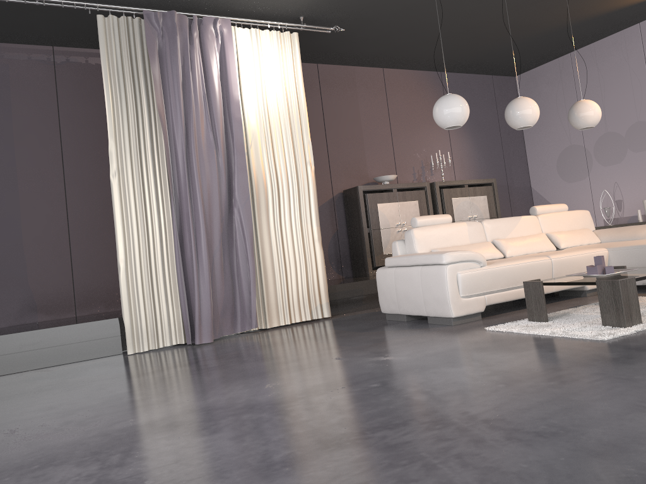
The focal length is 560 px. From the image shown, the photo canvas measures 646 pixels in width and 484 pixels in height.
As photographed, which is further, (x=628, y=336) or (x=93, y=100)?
(x=93, y=100)

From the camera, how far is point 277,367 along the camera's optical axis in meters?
3.26

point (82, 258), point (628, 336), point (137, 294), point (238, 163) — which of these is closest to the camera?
point (628, 336)

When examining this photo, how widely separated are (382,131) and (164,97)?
3.36 metres

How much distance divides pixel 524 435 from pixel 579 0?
5.62 meters

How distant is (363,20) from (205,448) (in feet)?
16.1

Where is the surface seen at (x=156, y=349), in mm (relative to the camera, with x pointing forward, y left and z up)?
(4643, 1381, -1123)

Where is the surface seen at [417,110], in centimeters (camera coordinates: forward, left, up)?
(768, -130, 143)

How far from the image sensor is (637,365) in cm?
237

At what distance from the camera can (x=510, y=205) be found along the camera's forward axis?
8315 mm

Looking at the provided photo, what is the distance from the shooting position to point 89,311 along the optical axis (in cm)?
546

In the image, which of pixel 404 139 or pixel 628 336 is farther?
pixel 404 139

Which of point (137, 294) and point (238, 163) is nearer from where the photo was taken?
point (137, 294)

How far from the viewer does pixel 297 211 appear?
535cm

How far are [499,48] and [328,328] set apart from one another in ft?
15.1

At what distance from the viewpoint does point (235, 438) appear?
2023 millimetres

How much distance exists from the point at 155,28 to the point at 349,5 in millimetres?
1876

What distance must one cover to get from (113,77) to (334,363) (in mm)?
3110

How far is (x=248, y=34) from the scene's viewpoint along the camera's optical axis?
17.5ft

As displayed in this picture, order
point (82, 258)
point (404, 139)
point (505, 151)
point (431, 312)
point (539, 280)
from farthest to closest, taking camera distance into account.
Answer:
1. point (505, 151)
2. point (404, 139)
3. point (82, 258)
4. point (431, 312)
5. point (539, 280)

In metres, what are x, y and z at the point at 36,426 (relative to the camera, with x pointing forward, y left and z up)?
(2.54, 1.30, -0.97)

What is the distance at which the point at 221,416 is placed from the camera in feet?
7.70

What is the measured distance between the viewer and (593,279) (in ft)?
11.4
